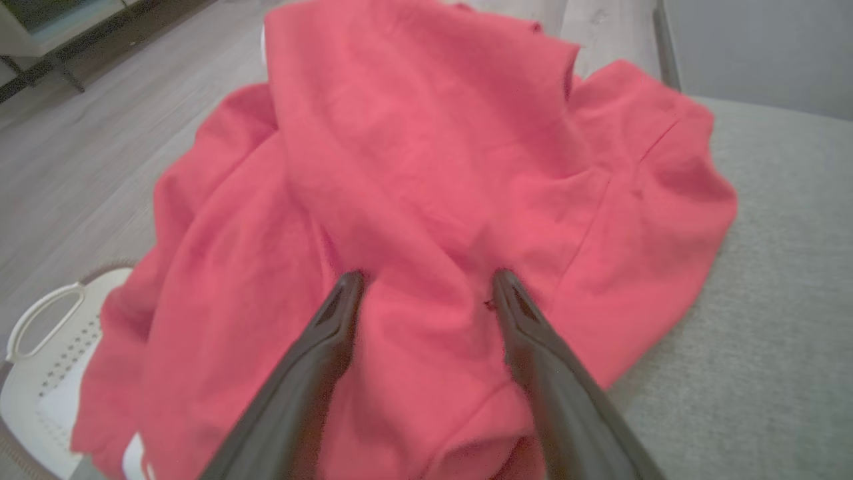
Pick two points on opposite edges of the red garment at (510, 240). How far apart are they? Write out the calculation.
True size ≈ 22.2 cm
Edges: (156, 240), (722, 240)
Size in pixels = 722 - 156 = 566 px
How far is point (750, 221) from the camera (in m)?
0.152
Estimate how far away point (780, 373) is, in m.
0.112
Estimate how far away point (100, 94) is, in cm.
106.4
